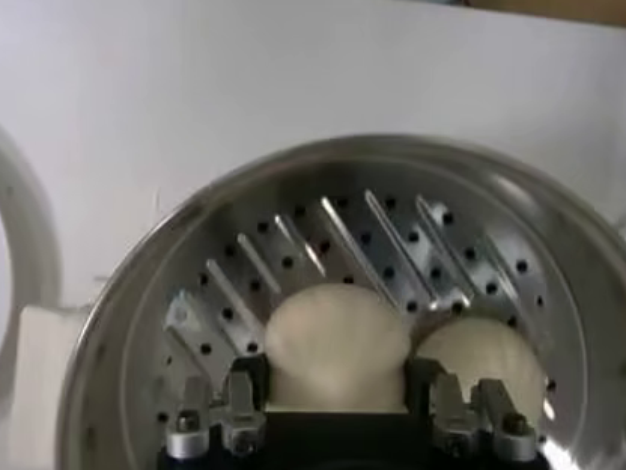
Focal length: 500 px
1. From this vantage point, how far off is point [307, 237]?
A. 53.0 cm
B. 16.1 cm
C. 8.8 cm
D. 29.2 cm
D
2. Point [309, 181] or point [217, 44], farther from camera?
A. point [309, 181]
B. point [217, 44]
B
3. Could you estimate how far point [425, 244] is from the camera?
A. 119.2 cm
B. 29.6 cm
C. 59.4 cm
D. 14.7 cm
B
